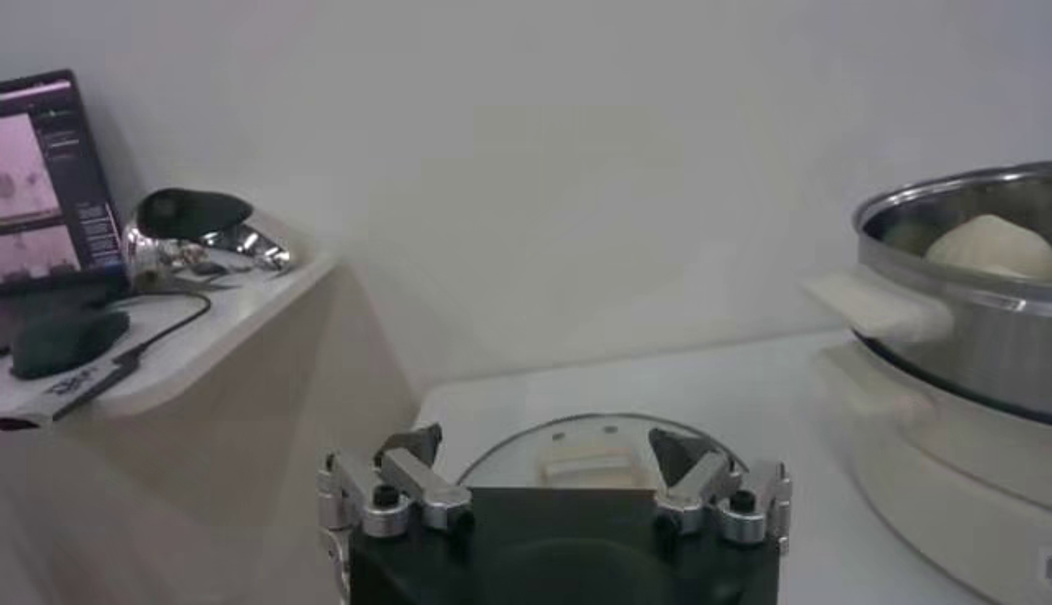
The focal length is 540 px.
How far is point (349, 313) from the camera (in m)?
0.71
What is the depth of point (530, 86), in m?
0.60
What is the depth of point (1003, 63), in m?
0.55
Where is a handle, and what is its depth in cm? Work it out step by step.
Location: (896, 316)
Opposite edges: (816, 280), (944, 336)
Size in the image = √((944 - 816)² + (336 - 280)²) = 140 px
Actual size ≈ 8.0 cm
Depth = focal length · actual size / size in the image = 540 · 8.0 / 140 = 30.9 cm
